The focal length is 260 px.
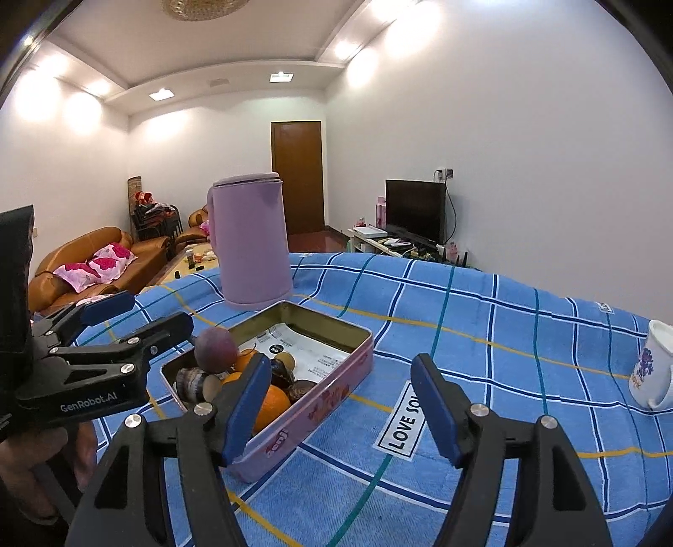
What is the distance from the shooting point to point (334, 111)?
3425 millimetres

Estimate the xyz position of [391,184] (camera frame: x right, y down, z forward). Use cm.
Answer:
(46.7, -93.0, 213.2)

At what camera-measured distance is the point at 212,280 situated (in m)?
0.50

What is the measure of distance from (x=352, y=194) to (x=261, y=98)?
8.195ft

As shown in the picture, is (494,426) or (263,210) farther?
(263,210)

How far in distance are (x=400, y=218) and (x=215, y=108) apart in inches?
146.96

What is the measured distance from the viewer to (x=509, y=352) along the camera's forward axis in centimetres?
28.7

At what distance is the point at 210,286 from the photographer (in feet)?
1.59

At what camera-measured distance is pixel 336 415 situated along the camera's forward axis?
0.766ft

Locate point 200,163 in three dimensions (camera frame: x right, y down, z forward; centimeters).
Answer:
(-230.3, -209.5, 348.4)

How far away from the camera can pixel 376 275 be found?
1.462 ft

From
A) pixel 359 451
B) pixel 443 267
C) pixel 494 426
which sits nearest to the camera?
pixel 494 426

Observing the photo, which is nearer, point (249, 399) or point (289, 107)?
point (249, 399)

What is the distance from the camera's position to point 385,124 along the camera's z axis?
88.74 inches

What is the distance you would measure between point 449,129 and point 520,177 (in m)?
0.71

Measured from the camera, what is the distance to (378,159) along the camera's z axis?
2.54 meters

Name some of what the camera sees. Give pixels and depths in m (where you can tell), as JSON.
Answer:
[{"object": "purple round fruit", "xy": [215, 348], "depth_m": 0.231}, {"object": "pink metal tin", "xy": [337, 381], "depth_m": 0.231}, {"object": "tall pink kettle", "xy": [253, 240], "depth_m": 0.395}, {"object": "white mug", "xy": [652, 370]}]

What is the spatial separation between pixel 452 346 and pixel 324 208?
447.3cm
